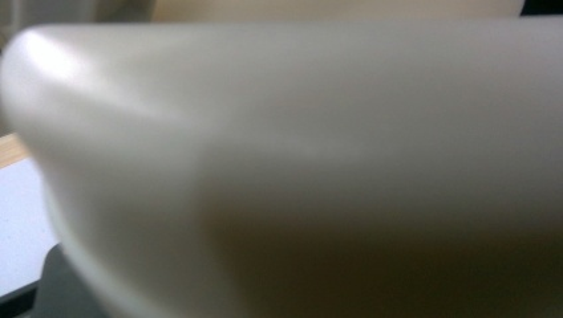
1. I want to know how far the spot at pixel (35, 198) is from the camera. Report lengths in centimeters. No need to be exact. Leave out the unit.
18
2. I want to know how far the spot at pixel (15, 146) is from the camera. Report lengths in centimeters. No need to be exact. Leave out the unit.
26
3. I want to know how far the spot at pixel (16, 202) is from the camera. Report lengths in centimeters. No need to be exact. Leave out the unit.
18
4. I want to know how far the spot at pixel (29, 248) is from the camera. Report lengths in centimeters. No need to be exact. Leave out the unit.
15
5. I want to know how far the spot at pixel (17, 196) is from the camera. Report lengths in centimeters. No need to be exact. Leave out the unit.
18
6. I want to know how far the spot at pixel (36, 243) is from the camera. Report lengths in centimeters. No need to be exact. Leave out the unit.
15
